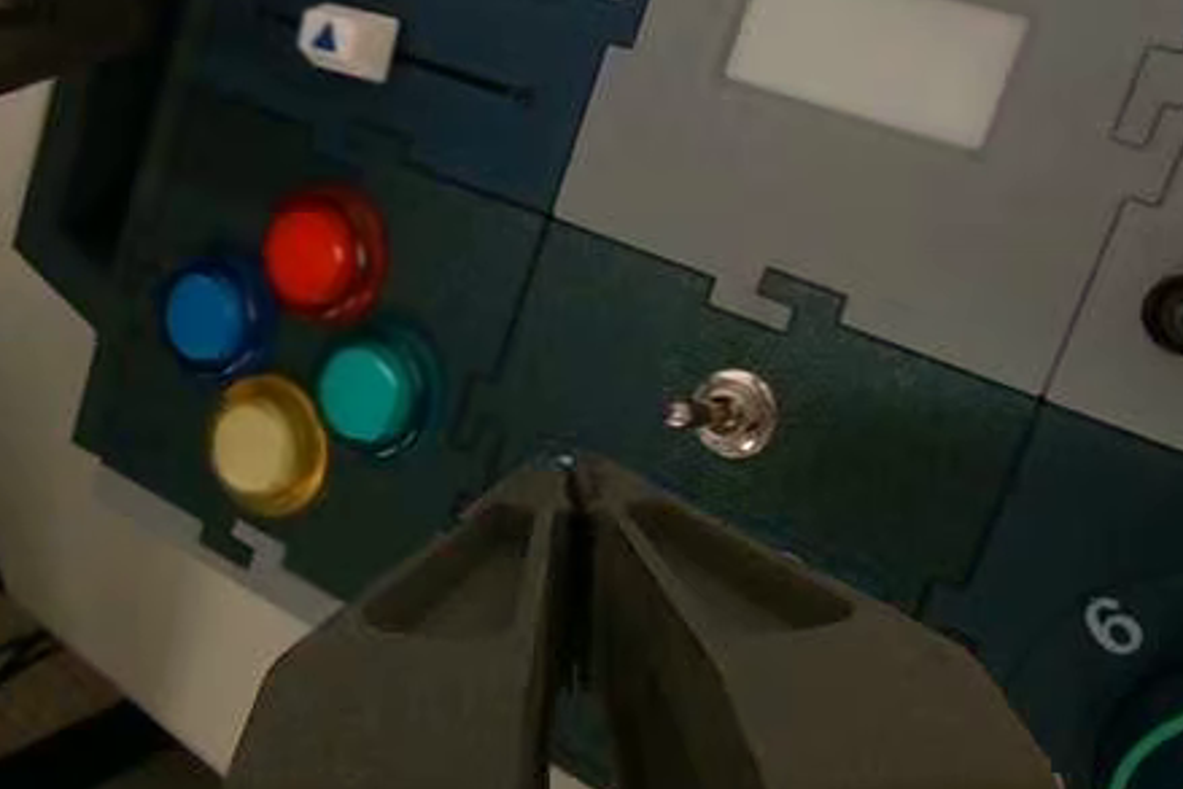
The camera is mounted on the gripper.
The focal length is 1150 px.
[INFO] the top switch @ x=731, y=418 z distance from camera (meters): 0.223
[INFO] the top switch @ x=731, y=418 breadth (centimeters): 1.7
